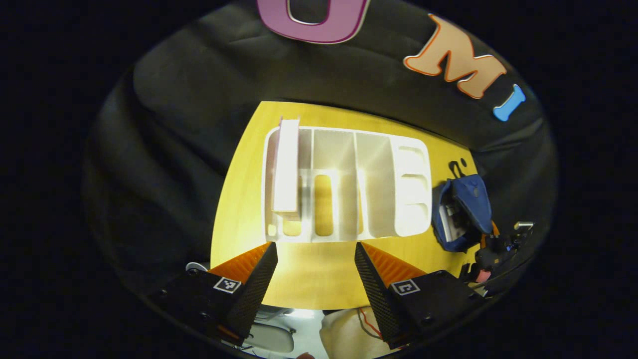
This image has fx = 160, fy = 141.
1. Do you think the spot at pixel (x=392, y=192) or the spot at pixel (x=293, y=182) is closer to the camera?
the spot at pixel (x=293, y=182)
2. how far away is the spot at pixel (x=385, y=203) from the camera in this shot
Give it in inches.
13.2 inches
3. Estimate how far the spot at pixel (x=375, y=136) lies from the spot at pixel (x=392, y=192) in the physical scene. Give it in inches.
5.3 inches
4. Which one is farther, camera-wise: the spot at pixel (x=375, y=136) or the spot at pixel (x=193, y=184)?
the spot at pixel (x=193, y=184)
